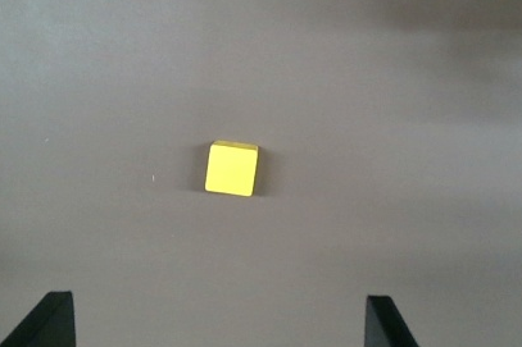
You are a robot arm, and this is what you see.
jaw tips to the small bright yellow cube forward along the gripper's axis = 35.8 cm.
